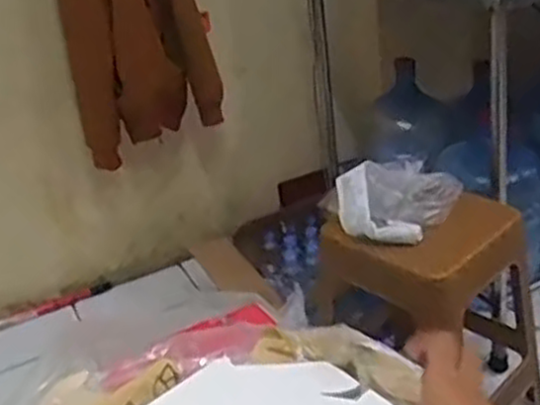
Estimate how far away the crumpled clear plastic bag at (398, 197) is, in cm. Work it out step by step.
Endpoints: (335, 189), (462, 189)
Physical span ≈ 22.9 cm
Span in pixels = 462 - 335 = 127 px
Focal length ≈ 760 px
Distance = focal length * physical span / span in pixels = 760 * 22.9 / 127 = 137.0 cm
